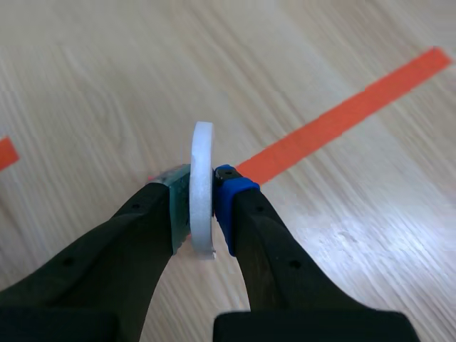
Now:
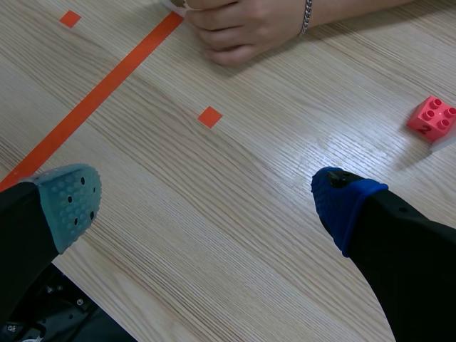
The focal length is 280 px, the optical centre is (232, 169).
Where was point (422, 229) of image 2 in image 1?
on the gripper
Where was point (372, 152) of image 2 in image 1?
out of view
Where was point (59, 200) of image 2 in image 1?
on the gripper
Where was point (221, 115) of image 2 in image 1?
out of view
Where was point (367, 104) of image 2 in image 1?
out of view
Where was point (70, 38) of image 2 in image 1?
out of view
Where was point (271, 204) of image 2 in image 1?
out of view
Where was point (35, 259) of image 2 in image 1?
on the gripper
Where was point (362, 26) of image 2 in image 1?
out of view
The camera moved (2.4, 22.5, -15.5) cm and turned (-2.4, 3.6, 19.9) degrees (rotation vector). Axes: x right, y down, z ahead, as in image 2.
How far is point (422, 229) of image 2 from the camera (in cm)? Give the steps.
In image 1: it moves with the camera, so can't triangulate
Estimated depth ≈ 6.5 cm
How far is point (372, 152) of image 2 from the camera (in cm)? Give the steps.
In image 1: out of view, so can't triangulate
Estimated depth ≈ 29.1 cm
